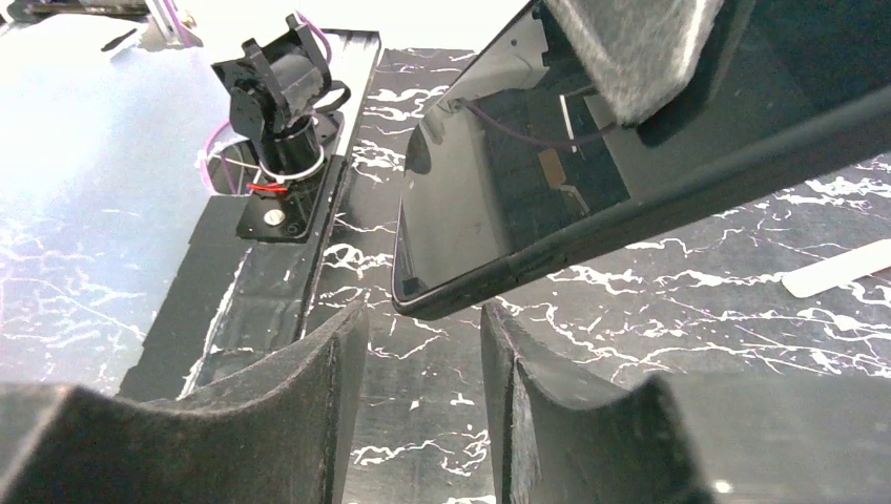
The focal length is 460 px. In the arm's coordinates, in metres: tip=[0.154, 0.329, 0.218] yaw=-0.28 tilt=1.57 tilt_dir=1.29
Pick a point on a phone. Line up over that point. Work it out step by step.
Phone: at (542, 186)
Spot straight below the gripper: (422, 310)
Error right in the image ≈ 0.028 m
Error up in the image ≈ -0.010 m, ignoring height (the point only appears above the landing spot because of the viewpoint)
Image right, in the arm's axes = (cos(yaw), sin(yaw)) = (cos(-0.28), sin(-0.28)) = (0.961, -0.276)
Image up, in the arm's axes = (-sin(yaw), cos(yaw)) = (0.276, 0.961)
Move = error right · image right + error up · image up = 0.028 · (0.961, -0.276) + (-0.010) · (0.276, 0.961) = (0.024, -0.017) m
New position = tip + move = (0.154, 0.329) + (0.024, -0.017) = (0.178, 0.312) m
Distance to move = √(0.024² + (-0.017)²) = 0.029 m
Lined up to begin with (within 0.02 m)? 0.029 ≥ 0.02, so no
